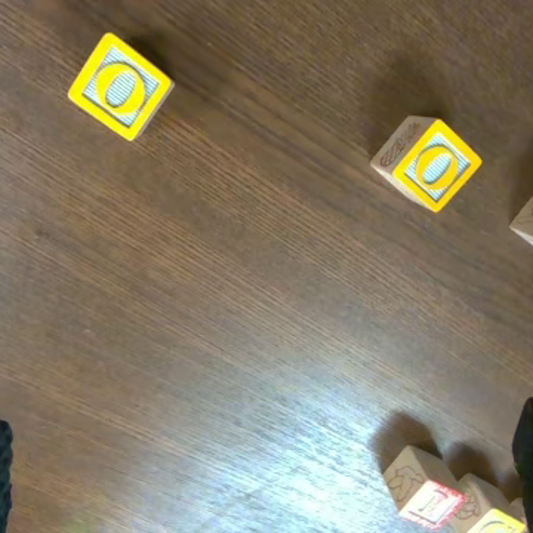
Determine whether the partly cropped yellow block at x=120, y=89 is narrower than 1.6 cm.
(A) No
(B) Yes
(A)
